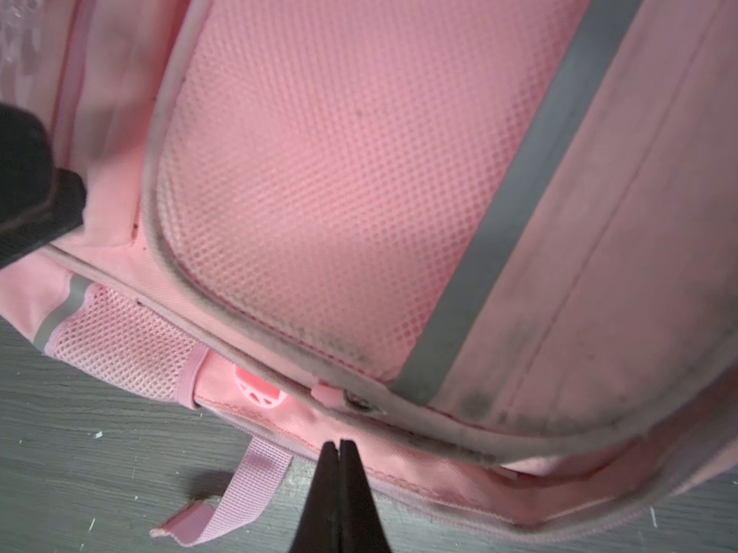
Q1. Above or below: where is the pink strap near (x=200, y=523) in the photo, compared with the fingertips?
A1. below

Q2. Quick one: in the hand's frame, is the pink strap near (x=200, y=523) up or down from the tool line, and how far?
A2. 11.7 cm down

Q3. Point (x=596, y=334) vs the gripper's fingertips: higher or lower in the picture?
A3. higher

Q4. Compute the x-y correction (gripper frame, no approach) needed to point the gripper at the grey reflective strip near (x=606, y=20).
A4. 5.9 cm to the right; 10.4 cm up

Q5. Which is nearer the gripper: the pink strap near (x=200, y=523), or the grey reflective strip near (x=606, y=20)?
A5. the grey reflective strip

